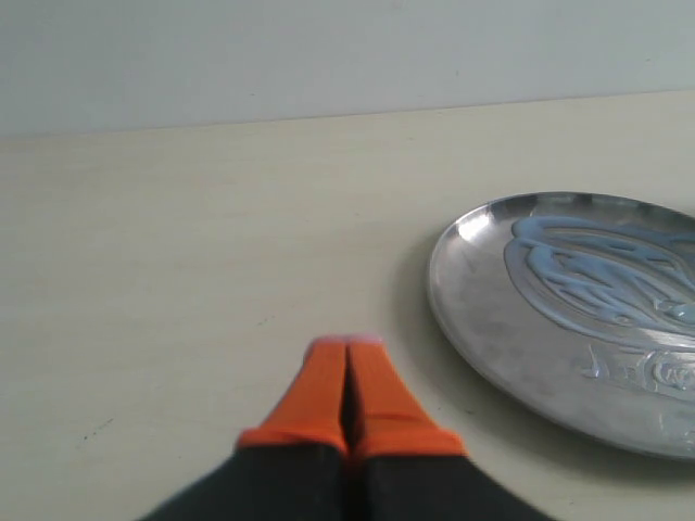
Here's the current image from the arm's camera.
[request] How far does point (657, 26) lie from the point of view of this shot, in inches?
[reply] around 26.3 inches
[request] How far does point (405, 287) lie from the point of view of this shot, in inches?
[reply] around 15.9 inches
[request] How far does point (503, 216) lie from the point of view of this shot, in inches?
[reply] around 18.3 inches
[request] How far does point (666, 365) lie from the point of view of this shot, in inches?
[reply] around 13.2 inches
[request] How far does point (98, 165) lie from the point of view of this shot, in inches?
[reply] around 22.6 inches
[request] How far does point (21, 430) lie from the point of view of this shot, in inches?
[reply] around 12.2 inches
